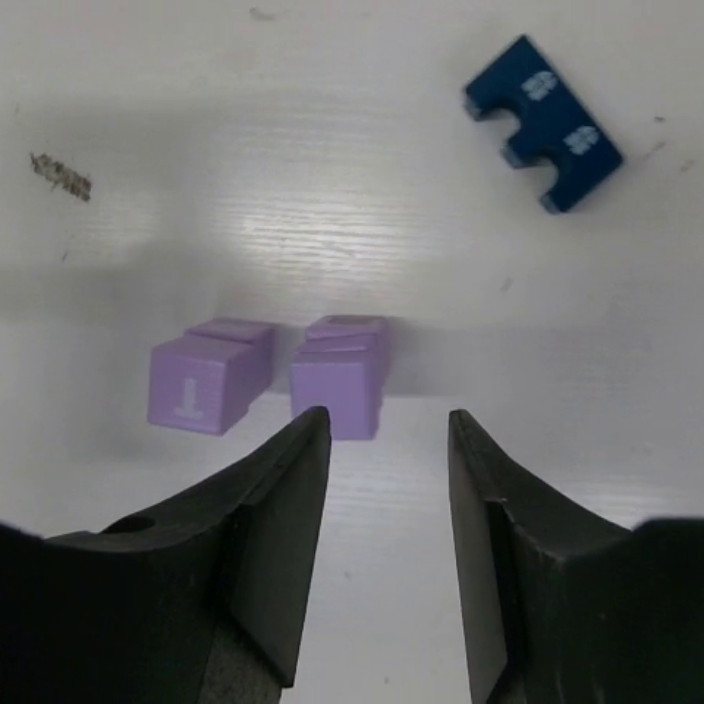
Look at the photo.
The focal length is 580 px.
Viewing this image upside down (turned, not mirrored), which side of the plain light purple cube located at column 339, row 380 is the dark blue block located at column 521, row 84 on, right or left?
left
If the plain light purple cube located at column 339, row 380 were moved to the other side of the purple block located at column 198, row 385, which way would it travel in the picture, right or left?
left
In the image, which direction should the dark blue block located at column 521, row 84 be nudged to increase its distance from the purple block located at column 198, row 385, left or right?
right
